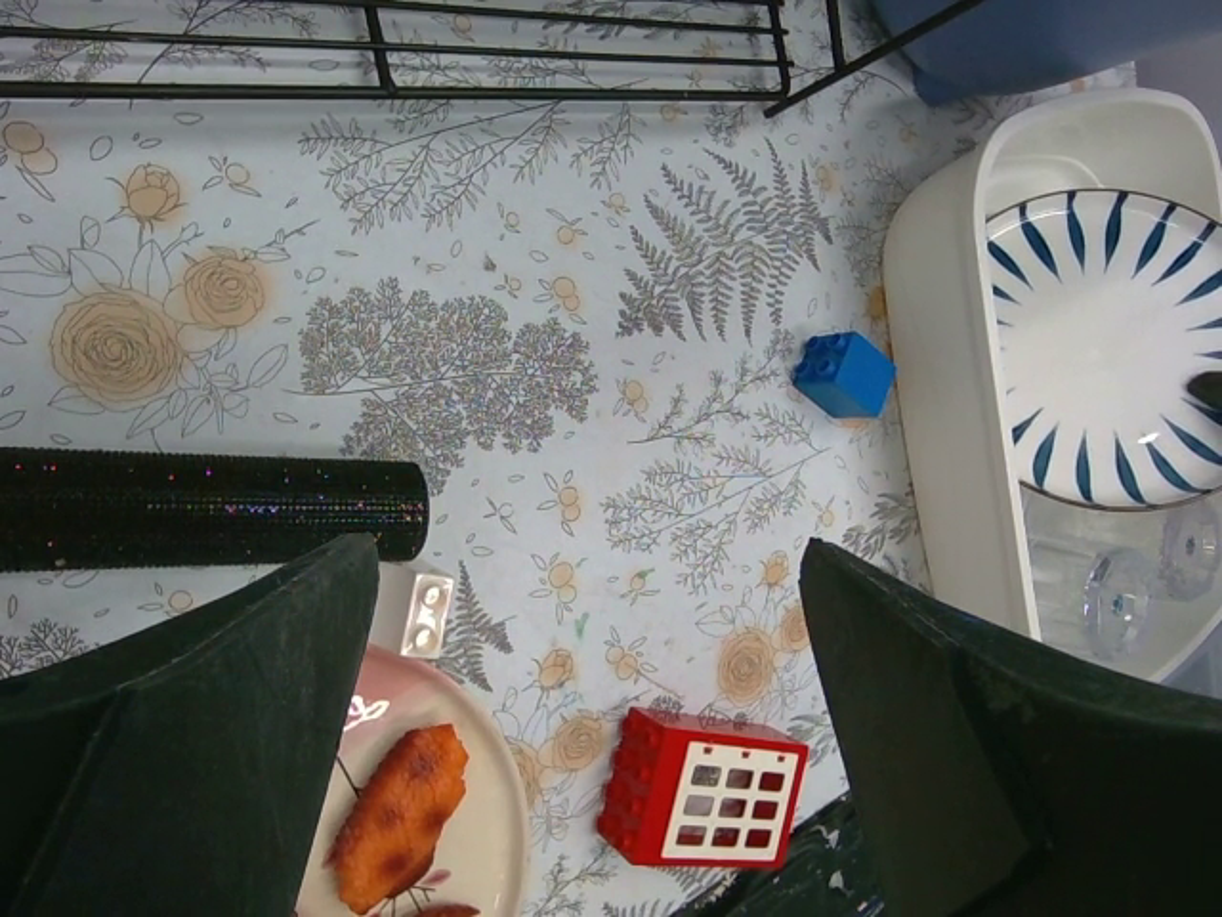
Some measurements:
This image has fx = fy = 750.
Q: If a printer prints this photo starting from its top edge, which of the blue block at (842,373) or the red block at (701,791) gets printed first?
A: the blue block
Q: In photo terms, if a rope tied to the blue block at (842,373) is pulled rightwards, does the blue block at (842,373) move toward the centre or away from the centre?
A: away from the centre
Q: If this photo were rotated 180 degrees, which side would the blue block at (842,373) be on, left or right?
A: left
